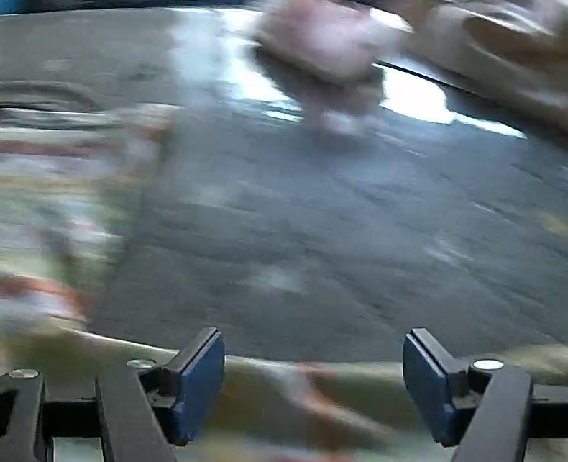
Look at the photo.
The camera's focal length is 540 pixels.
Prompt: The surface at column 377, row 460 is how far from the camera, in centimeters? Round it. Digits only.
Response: 18

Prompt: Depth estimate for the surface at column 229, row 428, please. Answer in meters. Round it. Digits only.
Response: 0.19

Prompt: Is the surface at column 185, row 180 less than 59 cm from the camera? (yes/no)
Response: yes

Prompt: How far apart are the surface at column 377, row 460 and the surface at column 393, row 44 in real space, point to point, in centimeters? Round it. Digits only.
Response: 33

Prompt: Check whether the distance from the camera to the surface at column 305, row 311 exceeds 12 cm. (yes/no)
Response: yes

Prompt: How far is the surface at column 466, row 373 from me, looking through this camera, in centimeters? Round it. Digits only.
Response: 10

